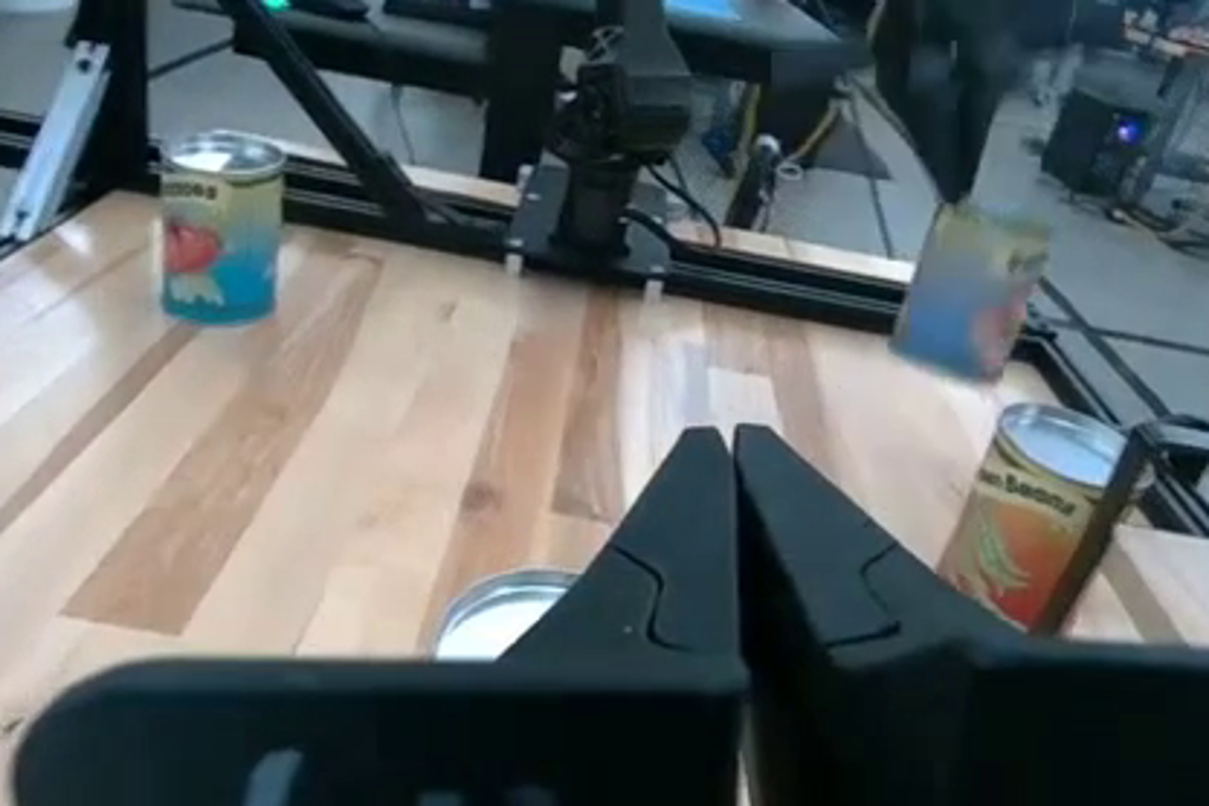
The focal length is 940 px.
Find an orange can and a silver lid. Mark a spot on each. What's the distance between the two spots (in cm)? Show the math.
Orange can: at (1056, 450), depth ≈ 41.9 cm
Silver lid: at (218, 152), depth ≈ 56.3 cm
Offset across the image ≈ 46.5 cm
Depth offset = 56.3 - 41.9 = 14.4 cm
Total distance = √(offset across the image² + depth offset²) = √(46.5² + 14.4²) = 48.7 cm
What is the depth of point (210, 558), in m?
0.40
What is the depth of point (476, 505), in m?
0.47
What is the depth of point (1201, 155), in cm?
438.6
